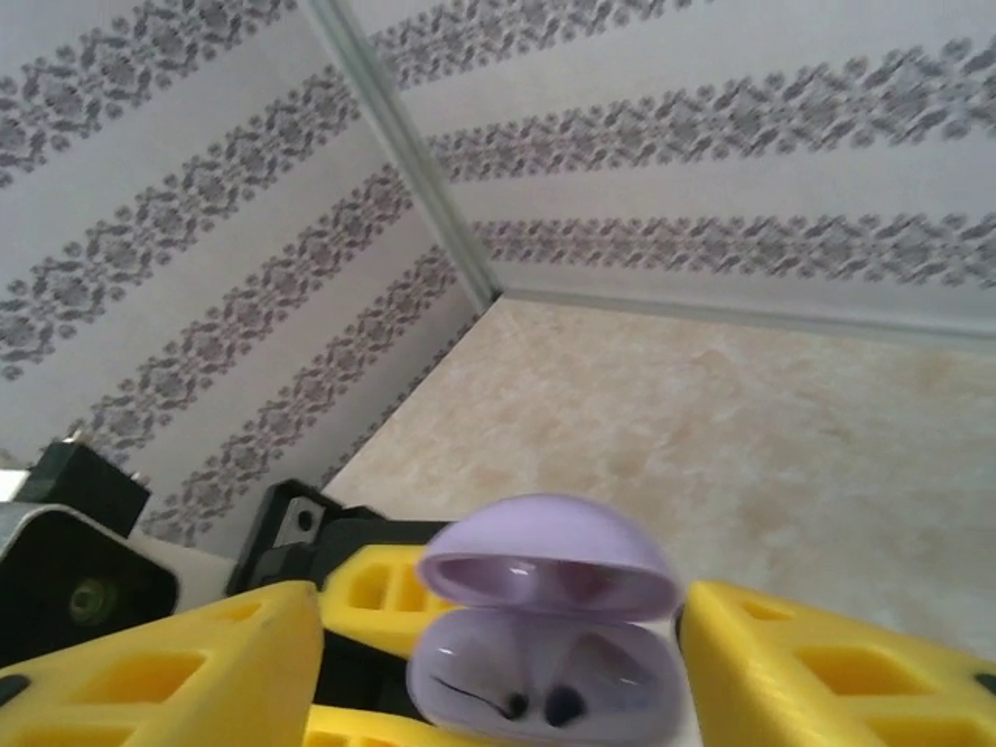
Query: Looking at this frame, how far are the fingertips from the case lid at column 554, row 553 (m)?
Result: It measures 0.014m.
